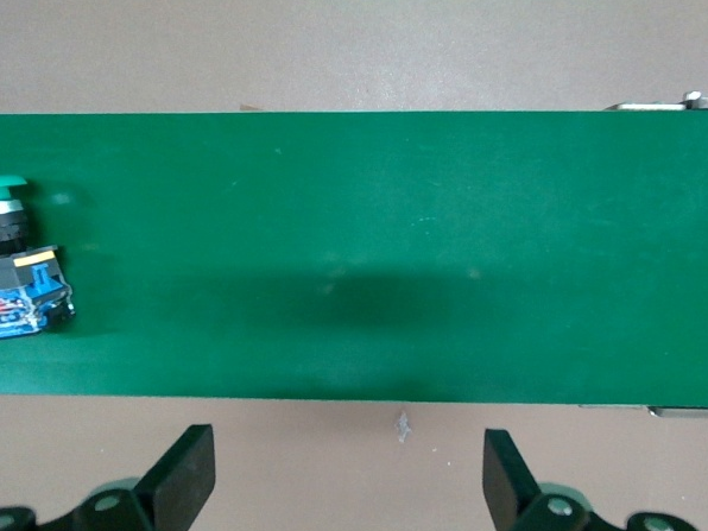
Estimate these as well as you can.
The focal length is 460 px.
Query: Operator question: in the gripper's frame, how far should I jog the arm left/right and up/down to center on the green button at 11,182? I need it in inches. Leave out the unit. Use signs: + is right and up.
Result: [-6.9, 3.8]
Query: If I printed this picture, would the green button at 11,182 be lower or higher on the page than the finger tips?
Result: higher
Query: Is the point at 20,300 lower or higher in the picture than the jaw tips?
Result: higher
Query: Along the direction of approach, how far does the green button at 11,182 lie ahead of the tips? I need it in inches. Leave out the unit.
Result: 3.1
